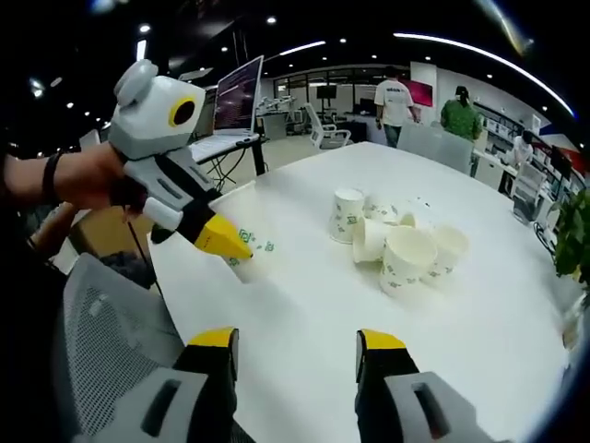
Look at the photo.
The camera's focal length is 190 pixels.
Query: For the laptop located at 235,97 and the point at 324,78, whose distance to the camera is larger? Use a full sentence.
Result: Measured from the camera, the farther of the laptop located at 235,97 and the point at 324,78 is the point at 324,78.
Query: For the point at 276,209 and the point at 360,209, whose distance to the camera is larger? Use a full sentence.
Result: Measured from the camera, the farther of the point at 276,209 and the point at 360,209 is the point at 276,209.
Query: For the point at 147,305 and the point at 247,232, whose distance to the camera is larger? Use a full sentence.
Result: Measured from the camera, the farther of the point at 147,305 and the point at 247,232 is the point at 147,305.
